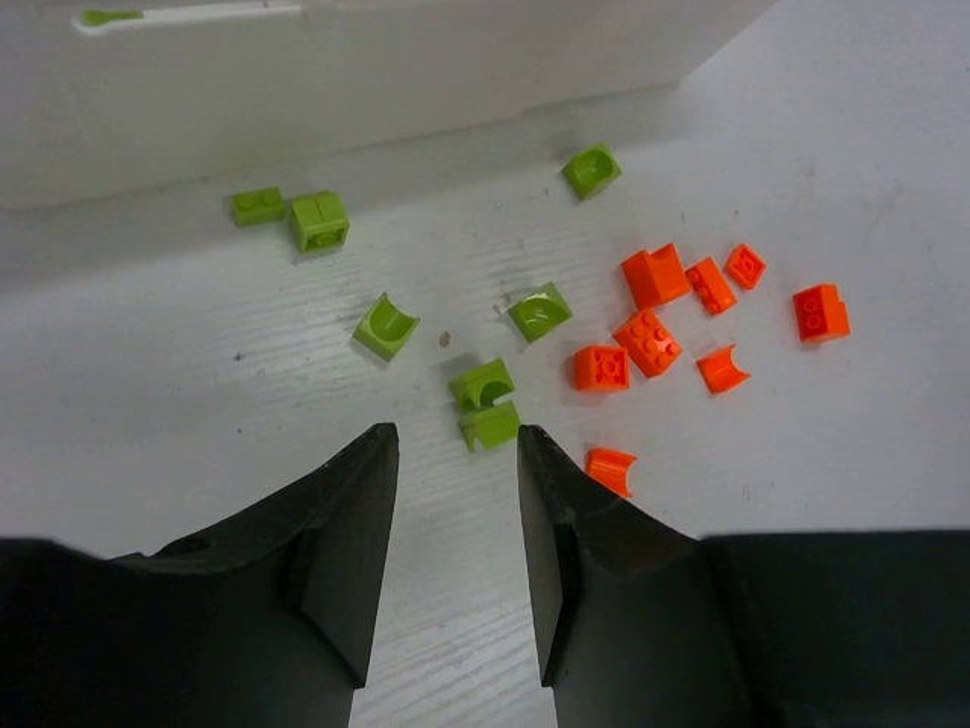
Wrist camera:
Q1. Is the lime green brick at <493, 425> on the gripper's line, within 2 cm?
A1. no

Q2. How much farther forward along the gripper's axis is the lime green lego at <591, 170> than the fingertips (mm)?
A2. 138 mm

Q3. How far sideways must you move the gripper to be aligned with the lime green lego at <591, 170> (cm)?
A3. 4.9 cm to the right

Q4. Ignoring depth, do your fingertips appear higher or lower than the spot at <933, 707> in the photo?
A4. higher

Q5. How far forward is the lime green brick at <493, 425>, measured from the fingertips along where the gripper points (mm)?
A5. 31 mm

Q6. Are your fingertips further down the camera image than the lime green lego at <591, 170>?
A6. yes

